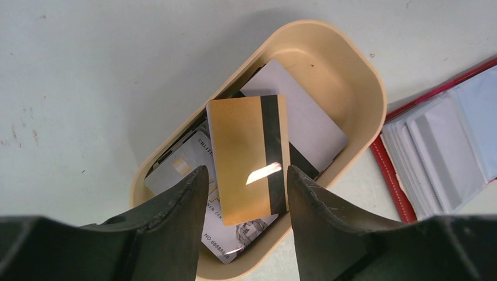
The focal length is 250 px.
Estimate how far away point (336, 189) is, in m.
0.22
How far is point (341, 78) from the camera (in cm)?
20.6
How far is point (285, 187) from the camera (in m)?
0.18
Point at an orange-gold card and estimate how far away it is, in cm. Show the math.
Position in the image: (247, 119)
Edges: (245, 97), (256, 218)
Size in the image = √((256 − 245)² + (218 − 97)²) = 121 px
Actual size ≈ 8.5 cm
Depth = focal length × actual size / size in the image = 250 × 8.5 / 121 = 17.6 cm
